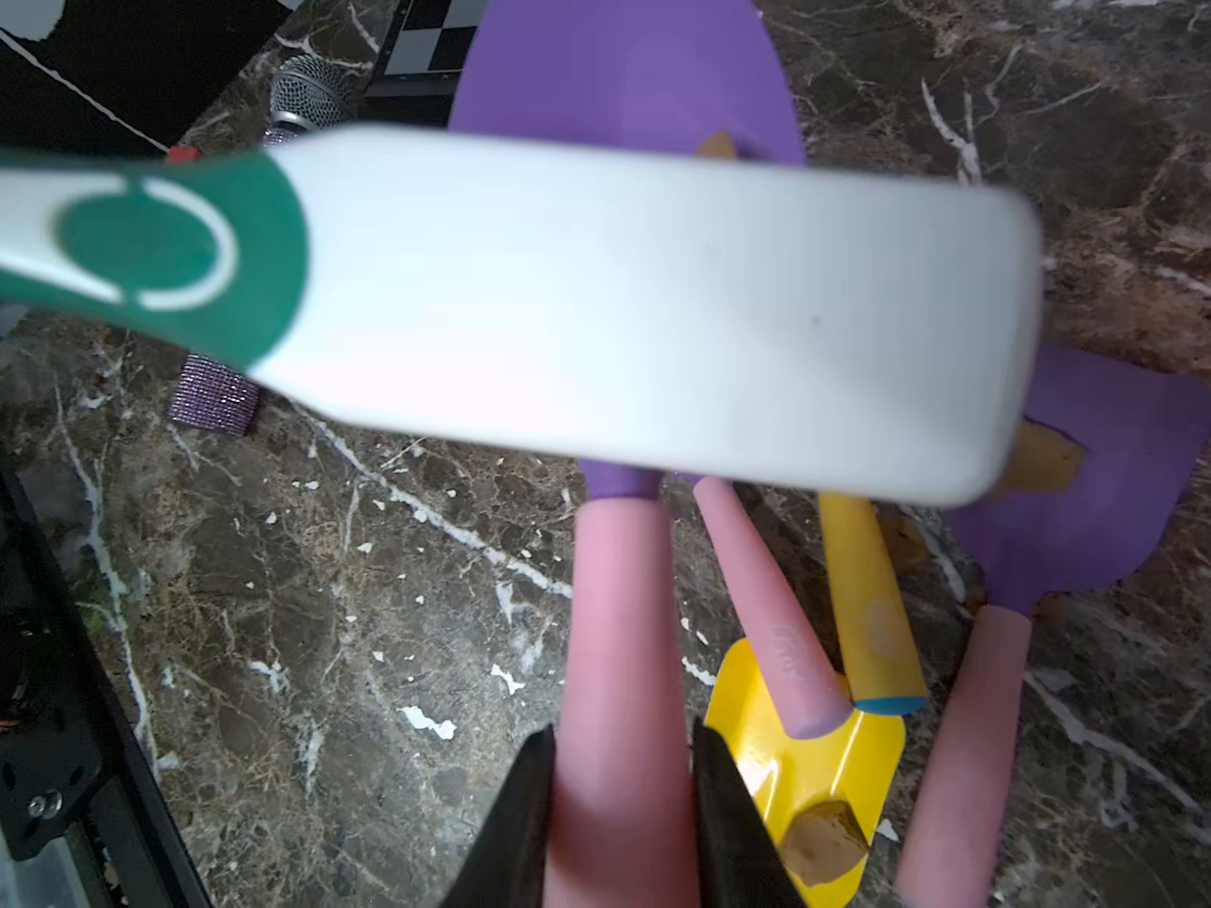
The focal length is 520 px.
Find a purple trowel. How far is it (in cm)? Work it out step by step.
Position in the image: (1050, 543)
Edges: (911, 822), (1131, 365)
Apparent span = sqrt((1131 - 911)^2 + (822 - 365)^2) = 507 px
Physical span: about 17.9 cm
Depth = focal length * physical span / apparent span = 520 * 17.9 / 507 = 18.4 cm
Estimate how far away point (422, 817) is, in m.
0.243
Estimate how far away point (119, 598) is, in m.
0.322
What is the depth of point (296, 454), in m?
0.314
